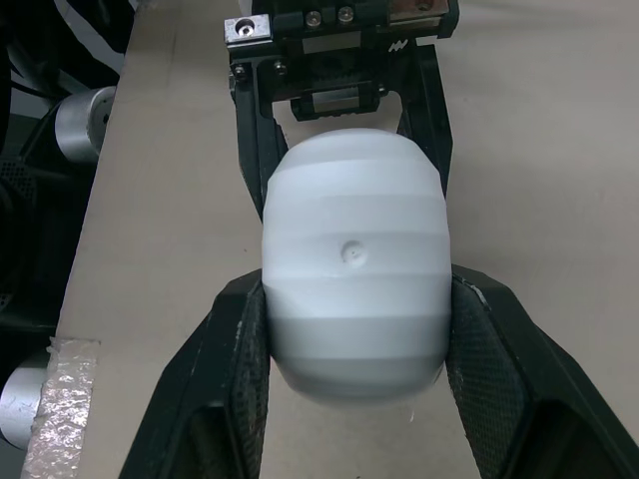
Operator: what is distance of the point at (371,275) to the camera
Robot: Roughly 7.9 cm
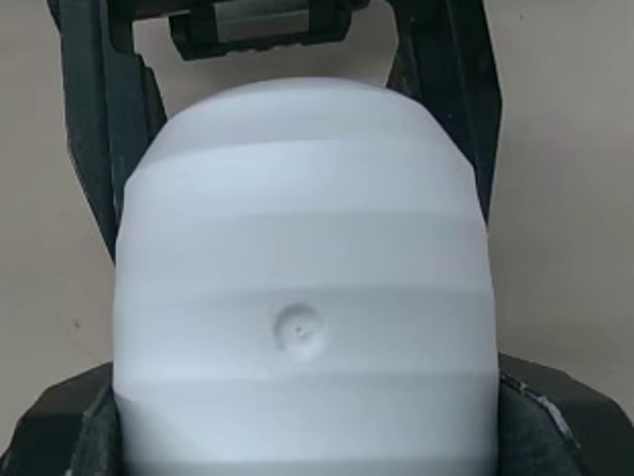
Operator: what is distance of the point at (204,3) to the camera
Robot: Roughly 14.9 cm
